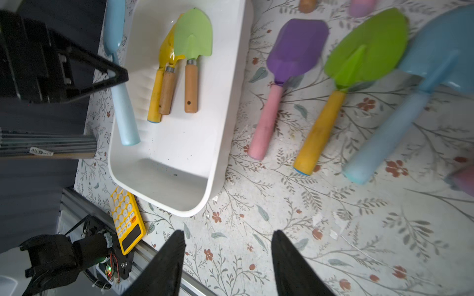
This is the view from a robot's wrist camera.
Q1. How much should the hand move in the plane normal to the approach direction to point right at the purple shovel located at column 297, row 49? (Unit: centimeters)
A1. right 9.0 centimeters, up 9.5 centimeters

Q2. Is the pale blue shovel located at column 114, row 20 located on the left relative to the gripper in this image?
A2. yep

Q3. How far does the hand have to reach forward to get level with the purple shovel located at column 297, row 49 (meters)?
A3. 0.194 meters

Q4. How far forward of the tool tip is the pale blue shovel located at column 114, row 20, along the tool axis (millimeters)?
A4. 188 millimeters

